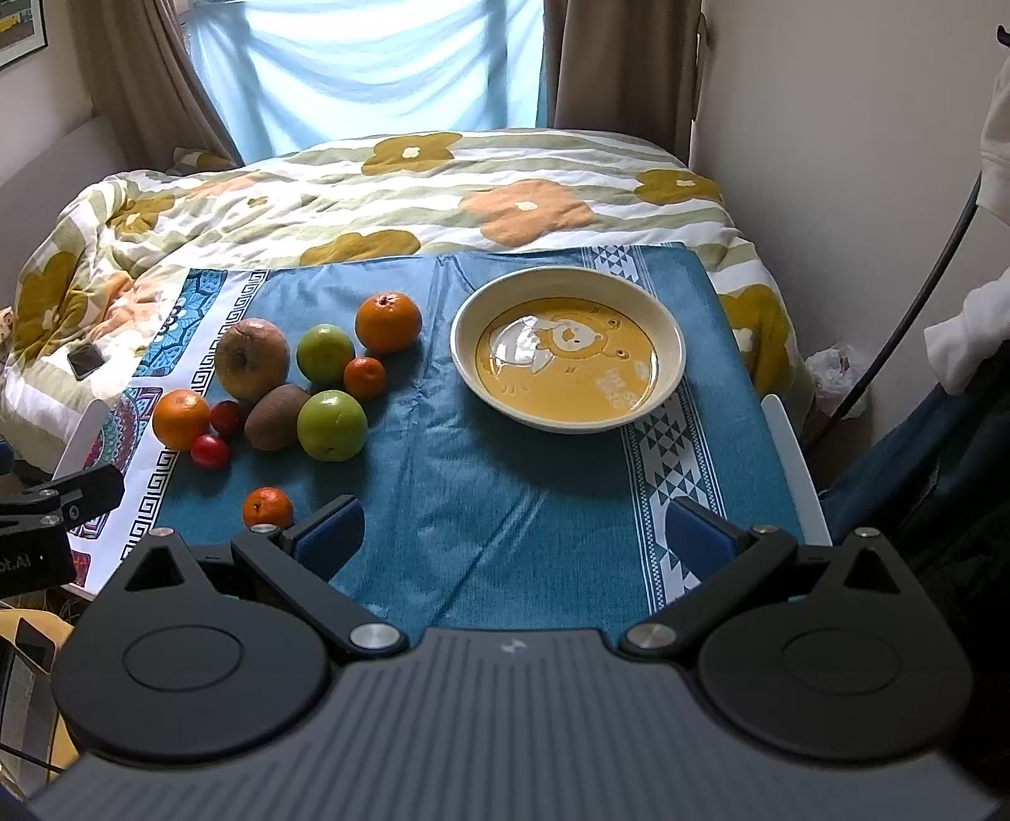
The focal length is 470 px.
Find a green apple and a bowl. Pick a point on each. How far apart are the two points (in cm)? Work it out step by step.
Green apple: at (331, 420), depth ≈ 32.9 cm
Bowl: at (524, 286), depth ≈ 45.9 cm
Gap across the image ≈ 19.1 cm
Depth gap = 45.9 − 32.9 = 13.0 cm
Distance = √(gap across the image² + depth gap²) = √(19.1² + 13.0²) = 23.1 cm
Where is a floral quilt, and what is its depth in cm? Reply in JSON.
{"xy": [601, 203], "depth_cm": 100.5}
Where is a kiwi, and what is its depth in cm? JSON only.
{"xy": [271, 425], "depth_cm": 34.0}
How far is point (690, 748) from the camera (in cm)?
3.6
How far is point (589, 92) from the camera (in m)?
1.329
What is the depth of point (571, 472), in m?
0.346
